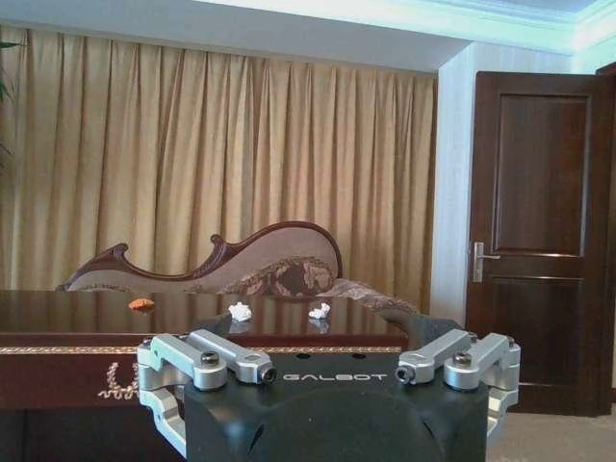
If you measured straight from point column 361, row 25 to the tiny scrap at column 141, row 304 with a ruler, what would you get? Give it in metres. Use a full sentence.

The tiny scrap at column 141, row 304 lies at a distance from point column 361, row 25 of about 2.05 m.

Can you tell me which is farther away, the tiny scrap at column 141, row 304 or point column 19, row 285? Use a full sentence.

Between the tiny scrap at column 141, row 304 and point column 19, row 285, the one lying at greater depth is point column 19, row 285.

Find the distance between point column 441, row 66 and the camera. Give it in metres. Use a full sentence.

Looking through the camera, point column 441, row 66 is about 2.72 m away.

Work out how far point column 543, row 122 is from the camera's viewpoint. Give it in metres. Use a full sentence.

Point column 543, row 122 appears at a camera distance of 2.20 m.

